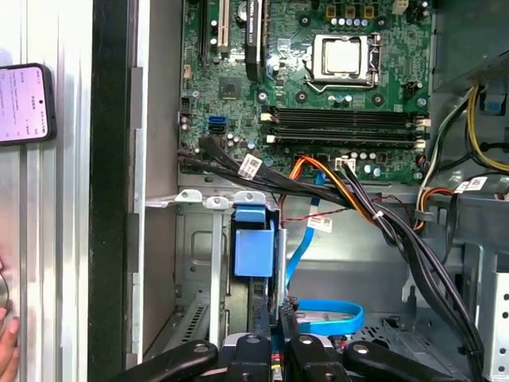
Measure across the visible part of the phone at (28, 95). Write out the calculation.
Actual span ≈ 7.9 cm
Opposite edges: (28, 64), (28, 142)
Span in pixels = 142 - 64 = 78 px
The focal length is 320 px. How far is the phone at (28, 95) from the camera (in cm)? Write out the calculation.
Depth = focal length × actual span / span in pixels = 320 × 7.9 / 78 = 32.4 cm
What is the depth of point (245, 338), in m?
0.12
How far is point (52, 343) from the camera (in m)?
0.34
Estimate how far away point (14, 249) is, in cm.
34.1
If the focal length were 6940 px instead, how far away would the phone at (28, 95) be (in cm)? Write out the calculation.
Depth = focal length × actual span / span in pixels = 6940 × 7.9 / 78 = 702.9 cm
